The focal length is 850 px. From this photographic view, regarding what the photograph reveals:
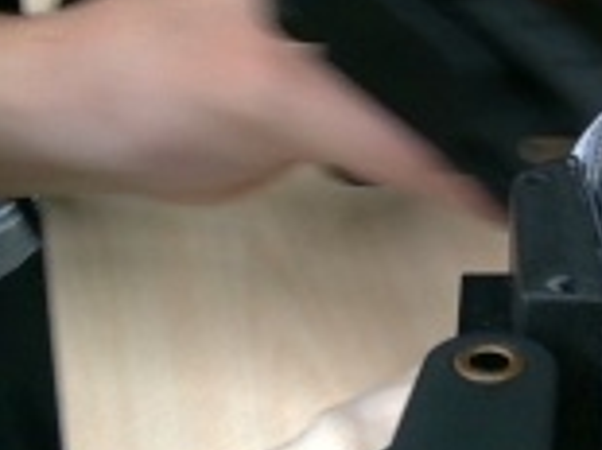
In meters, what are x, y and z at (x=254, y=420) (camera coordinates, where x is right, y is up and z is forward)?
(-0.011, -0.054, 0.247)

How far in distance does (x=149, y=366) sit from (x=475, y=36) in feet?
0.56

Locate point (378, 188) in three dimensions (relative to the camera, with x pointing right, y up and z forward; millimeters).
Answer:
(26, 12, 274)

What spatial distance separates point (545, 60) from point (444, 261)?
0.402 ft

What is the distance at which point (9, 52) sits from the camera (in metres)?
0.24

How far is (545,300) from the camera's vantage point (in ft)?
0.24

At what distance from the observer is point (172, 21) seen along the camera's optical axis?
209 mm

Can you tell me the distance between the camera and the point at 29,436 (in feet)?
1.18

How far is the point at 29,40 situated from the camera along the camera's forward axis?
23.8 centimetres

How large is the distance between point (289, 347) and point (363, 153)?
90 millimetres

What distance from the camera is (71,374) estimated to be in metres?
0.29

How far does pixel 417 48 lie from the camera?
0.14 meters

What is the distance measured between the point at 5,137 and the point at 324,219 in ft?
0.30

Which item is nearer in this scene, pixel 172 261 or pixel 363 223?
pixel 363 223

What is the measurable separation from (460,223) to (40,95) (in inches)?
4.67

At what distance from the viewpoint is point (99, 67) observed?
22.2cm

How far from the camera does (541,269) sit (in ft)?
0.26

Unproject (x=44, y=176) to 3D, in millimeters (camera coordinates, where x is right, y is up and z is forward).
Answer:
(-67, 14, 252)
